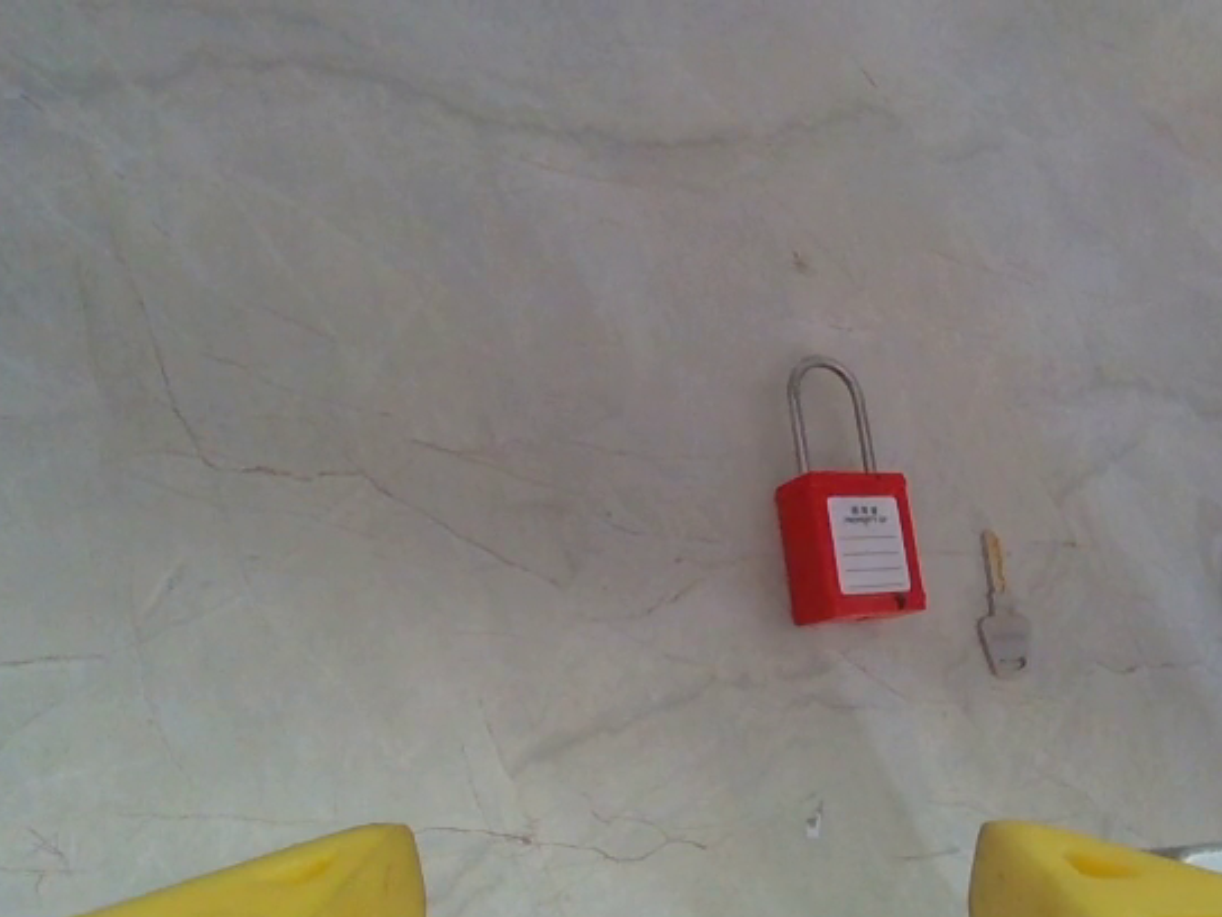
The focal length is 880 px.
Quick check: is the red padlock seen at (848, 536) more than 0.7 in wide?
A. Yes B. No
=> A.
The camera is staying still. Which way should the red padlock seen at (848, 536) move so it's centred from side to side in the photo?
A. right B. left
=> B.
